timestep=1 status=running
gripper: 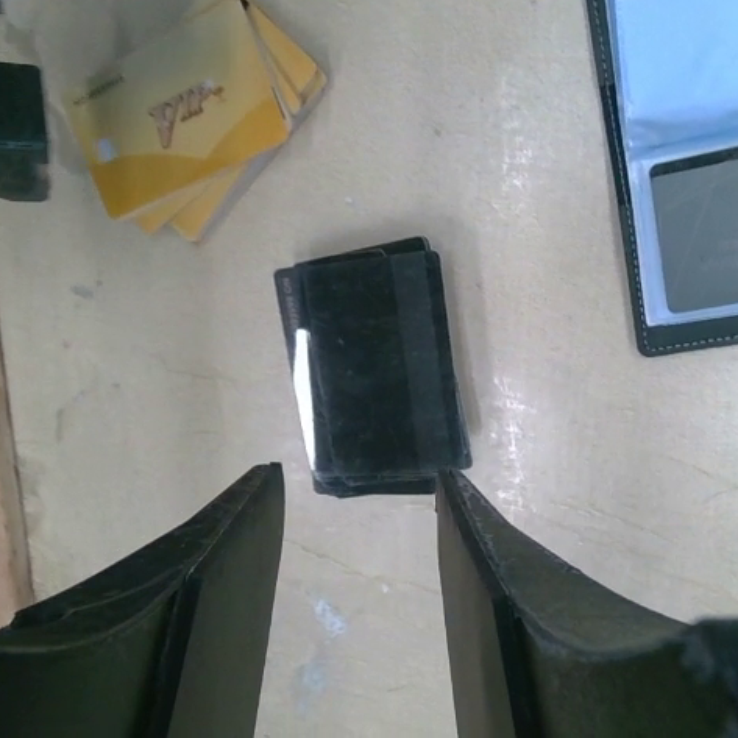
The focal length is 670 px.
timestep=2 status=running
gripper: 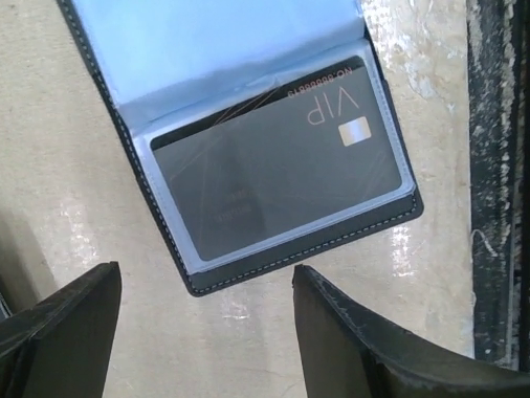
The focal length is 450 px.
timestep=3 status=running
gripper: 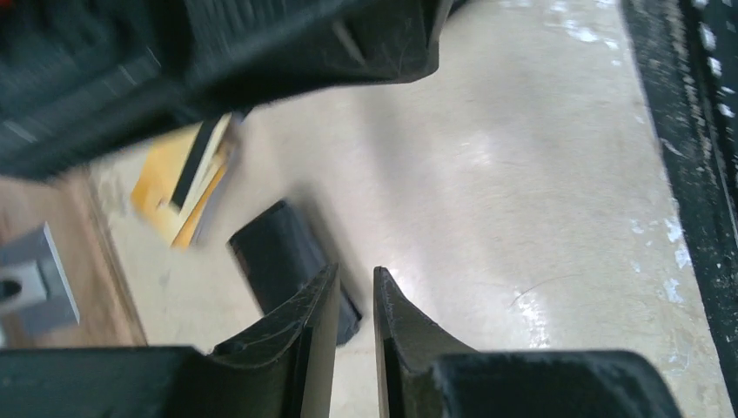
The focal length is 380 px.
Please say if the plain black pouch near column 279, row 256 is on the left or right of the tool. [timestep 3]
left
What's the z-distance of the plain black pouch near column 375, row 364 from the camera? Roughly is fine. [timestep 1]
261mm
